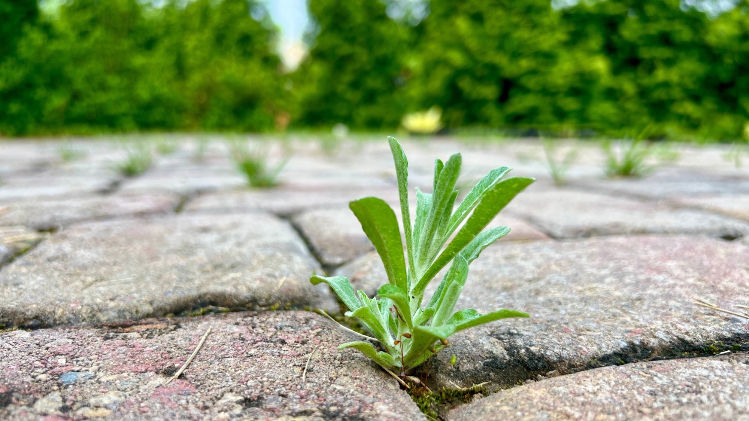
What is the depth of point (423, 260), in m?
0.322
